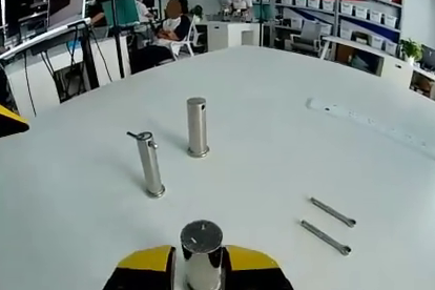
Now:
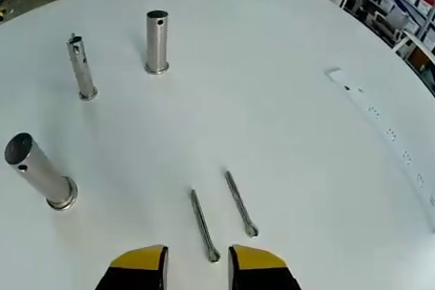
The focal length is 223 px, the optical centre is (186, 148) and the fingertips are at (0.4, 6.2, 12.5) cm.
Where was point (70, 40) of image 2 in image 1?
[139, 136]
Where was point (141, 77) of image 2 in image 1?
[191, 162]
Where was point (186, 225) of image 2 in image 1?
[311, 244]
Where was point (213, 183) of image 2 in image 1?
[307, 209]
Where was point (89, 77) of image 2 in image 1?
[158, 173]
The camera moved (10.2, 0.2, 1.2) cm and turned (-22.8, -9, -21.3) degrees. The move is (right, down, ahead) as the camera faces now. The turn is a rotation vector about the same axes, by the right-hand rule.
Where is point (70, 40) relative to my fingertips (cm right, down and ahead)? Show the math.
In image 1: (139, 136)
Lens distortion: too large to triangulate
Depth by eye ≈ 14.7 cm
Right of the camera ≈ -9.3 cm
Down from the camera ≈ -8.8 cm
From the fingertips = (right, down, depth) − fingertips = (-9.3, -8.8, 14.7) − (0.4, 6.2, 12.5) = (-9.7, -15.0, 2.2) cm
Between the fingers? no
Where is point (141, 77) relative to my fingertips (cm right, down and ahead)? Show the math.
In image 1: (191, 162)
Lens distortion: small
Without the rotation = (191, 162) rotated by (22.8, 9, 21.3) degrees = (239, 80)
Parallax in x = 239 − 141 = 98 px
Pixels from centre = 239 − 186 = 53 px
Depth = (focal length × move right − pixels from centre × move ahead) ÷ parallax = (223 × 10.2 − 53 × 1.2) ÷ 98 = (2274.6 − 63.6) ÷ 98 = 2211 ÷ 98 = 22.6 cm
Right of the camera ≈ -4.8 cm
Down from the camera ≈ -7.7 cm
From the fingertips = (right, down, depth) − fingertips = (-4.8, -7.7, 22.6) − (0.4, 6.2, 12.5) = (-5.2, -13.9, 10.1) cm
Between the fingers? no
